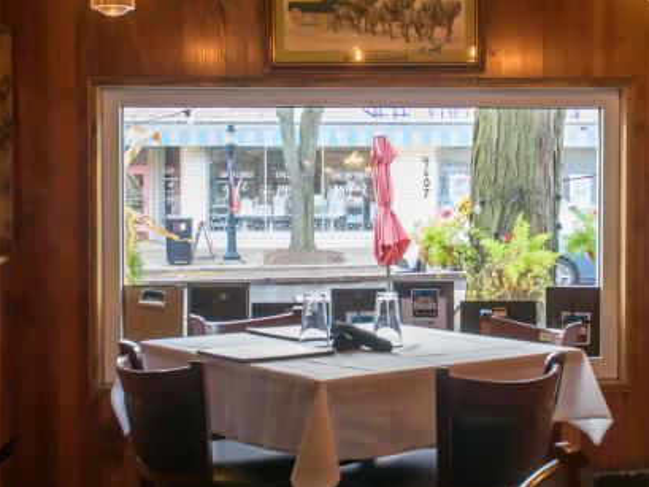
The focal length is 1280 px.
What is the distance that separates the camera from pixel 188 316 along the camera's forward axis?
482cm

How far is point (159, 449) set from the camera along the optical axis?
3108 mm

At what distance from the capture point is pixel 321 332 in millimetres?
3699

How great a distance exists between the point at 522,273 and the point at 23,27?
6.69 ft

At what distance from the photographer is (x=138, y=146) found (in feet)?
15.8

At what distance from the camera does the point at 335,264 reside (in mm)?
4916

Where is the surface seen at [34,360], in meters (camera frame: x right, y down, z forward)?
(-1.05, 0.43, 4.75)

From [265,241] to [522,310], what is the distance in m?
1.01

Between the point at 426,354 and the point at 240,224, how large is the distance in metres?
1.62

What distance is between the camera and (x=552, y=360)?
3.25m

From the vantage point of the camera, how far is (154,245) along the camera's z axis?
4.86 metres

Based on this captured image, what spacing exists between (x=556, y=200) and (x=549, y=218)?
7cm

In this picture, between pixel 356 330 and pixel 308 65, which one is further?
pixel 308 65

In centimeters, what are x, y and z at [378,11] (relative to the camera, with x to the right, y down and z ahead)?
(20, -84, 469)

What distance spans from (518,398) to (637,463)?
6.50ft

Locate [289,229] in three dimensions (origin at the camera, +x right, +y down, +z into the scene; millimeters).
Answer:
(-130, -53, 4908)

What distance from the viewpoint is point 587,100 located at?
15.5 ft

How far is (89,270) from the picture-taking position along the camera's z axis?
474cm

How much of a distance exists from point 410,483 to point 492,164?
200 centimetres

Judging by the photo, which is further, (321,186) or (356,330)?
(321,186)
